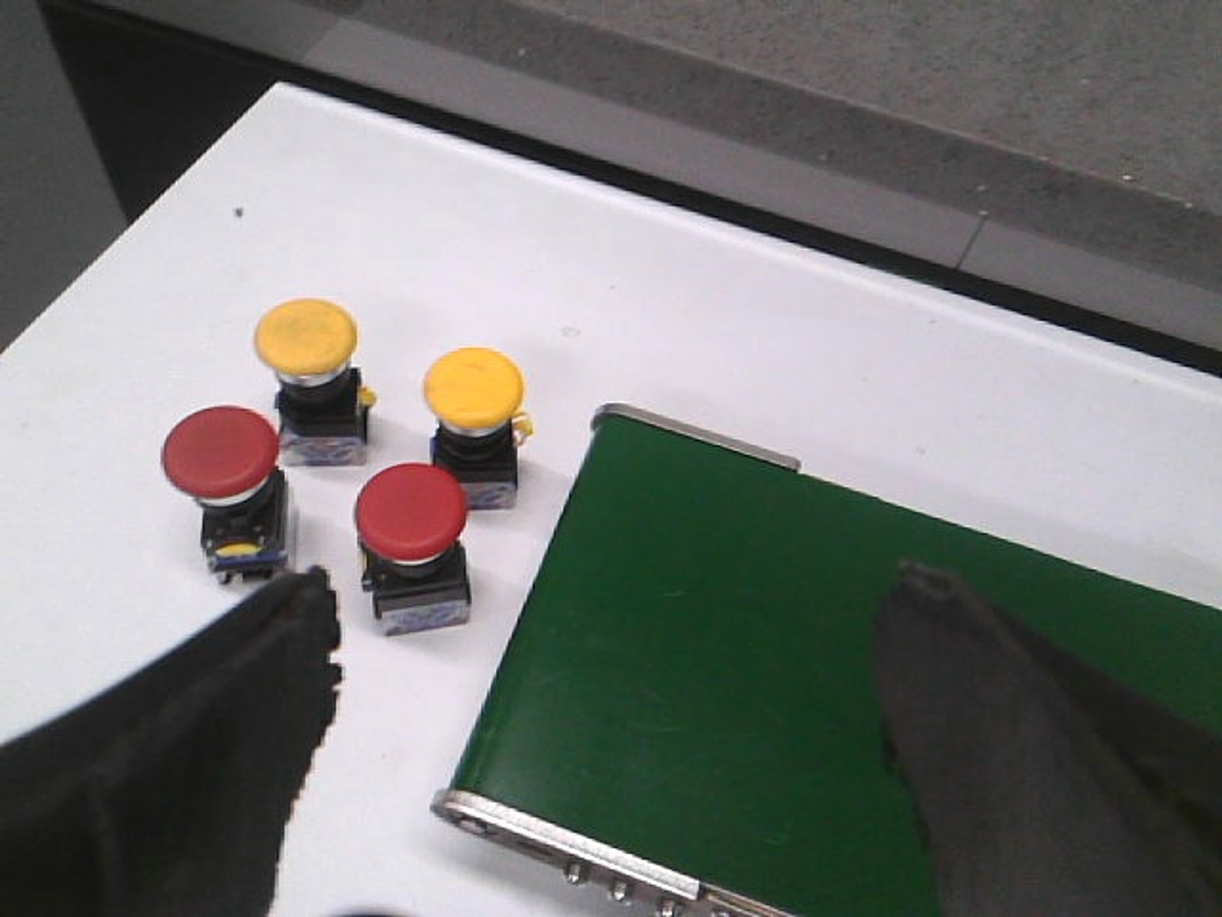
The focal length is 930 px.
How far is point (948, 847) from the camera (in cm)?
9.6
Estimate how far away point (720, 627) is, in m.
0.315
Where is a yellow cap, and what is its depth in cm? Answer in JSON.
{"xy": [308, 335], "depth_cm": 36.3}
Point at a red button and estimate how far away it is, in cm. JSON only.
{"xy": [413, 505], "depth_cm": 32.3}
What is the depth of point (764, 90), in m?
0.464
